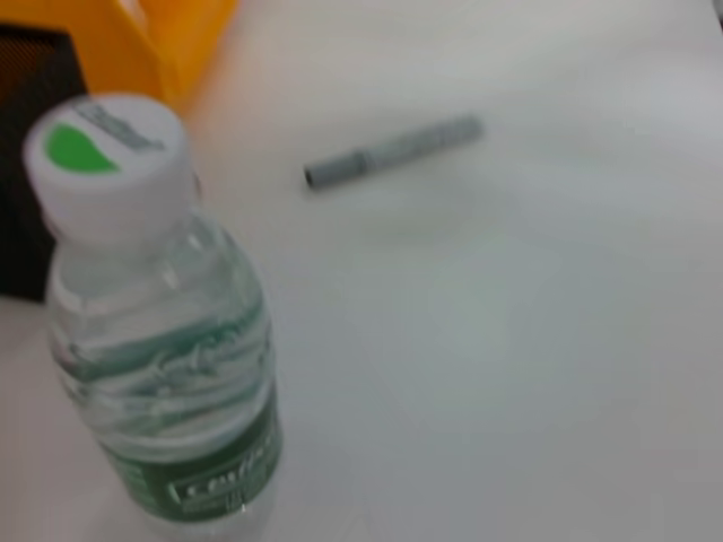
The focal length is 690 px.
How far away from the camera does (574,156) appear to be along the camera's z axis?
40.7 centimetres

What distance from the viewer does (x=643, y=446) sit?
0.29m

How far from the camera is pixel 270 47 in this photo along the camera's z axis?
1.550 feet

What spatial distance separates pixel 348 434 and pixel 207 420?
11.0cm

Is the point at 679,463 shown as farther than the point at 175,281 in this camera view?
Yes

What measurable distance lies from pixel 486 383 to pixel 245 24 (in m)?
0.32

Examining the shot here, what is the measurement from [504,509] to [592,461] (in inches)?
1.77

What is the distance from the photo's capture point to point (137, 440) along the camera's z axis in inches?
7.51

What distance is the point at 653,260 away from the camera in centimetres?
35.7

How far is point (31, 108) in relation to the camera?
0.875ft

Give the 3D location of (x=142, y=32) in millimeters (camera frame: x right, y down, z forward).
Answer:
(-106, -122, 348)

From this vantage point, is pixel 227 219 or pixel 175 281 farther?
pixel 227 219

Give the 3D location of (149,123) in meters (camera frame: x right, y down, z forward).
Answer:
(-0.046, -0.034, 0.155)

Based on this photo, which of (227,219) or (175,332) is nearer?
(175,332)

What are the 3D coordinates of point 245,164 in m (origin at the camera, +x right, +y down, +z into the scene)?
(-0.062, -0.063, 0.396)

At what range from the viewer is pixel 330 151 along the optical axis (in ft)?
1.33

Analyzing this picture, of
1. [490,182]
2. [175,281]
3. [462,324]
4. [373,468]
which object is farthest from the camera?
[490,182]

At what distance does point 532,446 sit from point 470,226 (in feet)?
0.41

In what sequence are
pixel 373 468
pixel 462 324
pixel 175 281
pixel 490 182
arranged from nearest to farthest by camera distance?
1. pixel 175 281
2. pixel 373 468
3. pixel 462 324
4. pixel 490 182

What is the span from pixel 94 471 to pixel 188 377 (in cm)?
12.8

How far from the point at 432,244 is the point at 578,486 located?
138 mm

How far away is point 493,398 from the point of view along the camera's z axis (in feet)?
1.00

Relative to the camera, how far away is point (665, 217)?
377mm
